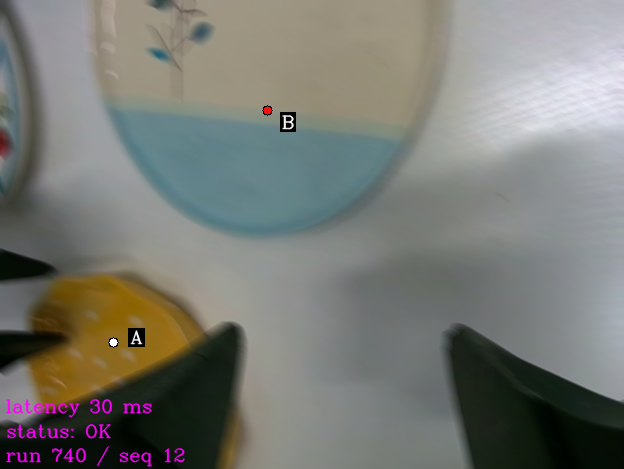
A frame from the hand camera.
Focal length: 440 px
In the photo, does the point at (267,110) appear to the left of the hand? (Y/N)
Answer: Y
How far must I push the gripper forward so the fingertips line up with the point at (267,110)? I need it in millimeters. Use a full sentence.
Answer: Only counting the approach direction, the point at (267,110) is forward of the fingertip plane by 132 mm.
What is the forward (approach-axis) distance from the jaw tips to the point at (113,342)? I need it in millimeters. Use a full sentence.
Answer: In the gripper's forward direction, the gap from the tips to the point at (113,342) measures 90 mm.
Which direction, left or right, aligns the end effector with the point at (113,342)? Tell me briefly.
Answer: The point at (113,342) lies to the gripper's left.
